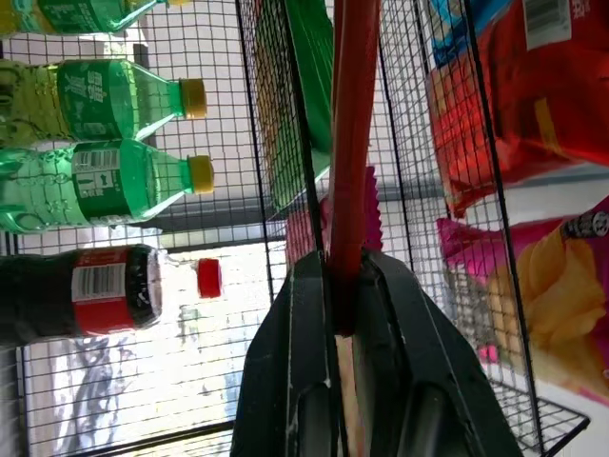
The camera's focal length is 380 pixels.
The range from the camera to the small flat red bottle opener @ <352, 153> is 7.4cm.
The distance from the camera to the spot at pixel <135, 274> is 24.1cm.
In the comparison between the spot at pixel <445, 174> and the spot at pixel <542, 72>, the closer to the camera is the spot at pixel <542, 72>.
